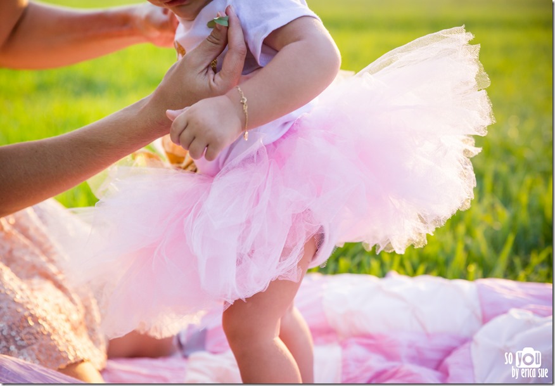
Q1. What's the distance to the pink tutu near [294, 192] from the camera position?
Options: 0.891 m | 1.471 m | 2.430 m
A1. 0.891 m

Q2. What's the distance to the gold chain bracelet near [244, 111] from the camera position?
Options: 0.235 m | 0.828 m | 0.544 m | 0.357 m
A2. 0.828 m

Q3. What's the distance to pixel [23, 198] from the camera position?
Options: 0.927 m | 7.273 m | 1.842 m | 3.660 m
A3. 0.927 m

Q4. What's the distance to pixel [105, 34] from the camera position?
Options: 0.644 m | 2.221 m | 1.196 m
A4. 1.196 m

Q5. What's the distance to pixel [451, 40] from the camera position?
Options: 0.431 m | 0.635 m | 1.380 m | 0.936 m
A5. 0.936 m

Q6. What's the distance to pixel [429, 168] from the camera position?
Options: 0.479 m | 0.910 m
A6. 0.910 m

